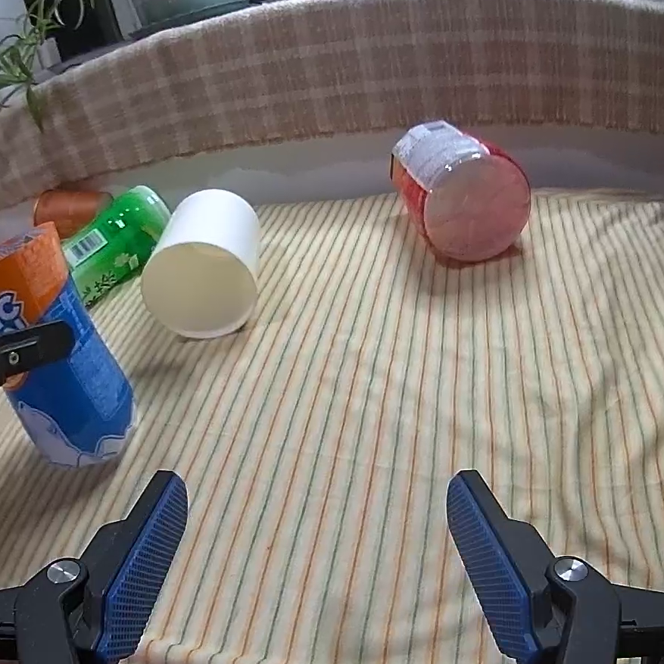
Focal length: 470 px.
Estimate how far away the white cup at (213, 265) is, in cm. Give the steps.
True size ≈ 6.8 cm
Edge pixels: (148, 261), (259, 268)
Size in the image = √((259 - 148)² + (268 - 261)²) = 111 px
Depth = focal length × true size / size in the image = 470 × 6.8 / 111 = 28.8 cm
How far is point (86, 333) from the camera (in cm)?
20.9
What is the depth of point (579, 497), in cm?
17.4
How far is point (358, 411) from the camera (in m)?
0.24
